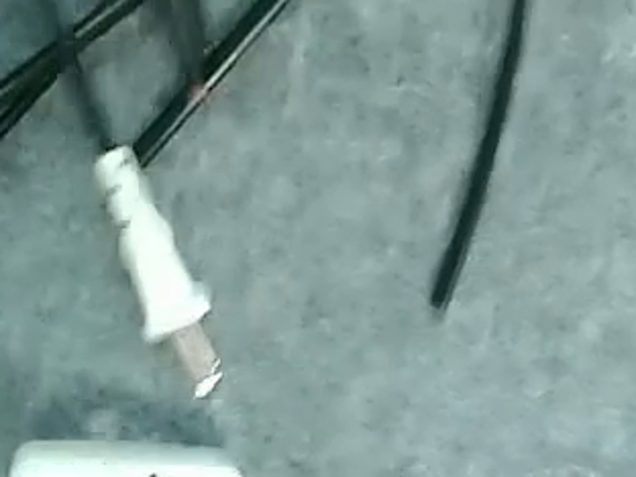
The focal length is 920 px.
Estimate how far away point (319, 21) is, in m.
0.20
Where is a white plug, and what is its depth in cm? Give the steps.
Location: (176, 302)
Opposite edges: (125, 148), (200, 395)
Span in pixels = √((200 − 125)² + (395 − 148)²) = 258 px
Real span ≈ 5.9 cm
Distance from the camera = focal length × real span ÷ span in pixels = 920 × 5.9 ÷ 258 = 21.0 cm
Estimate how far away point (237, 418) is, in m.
0.21
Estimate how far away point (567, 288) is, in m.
0.21
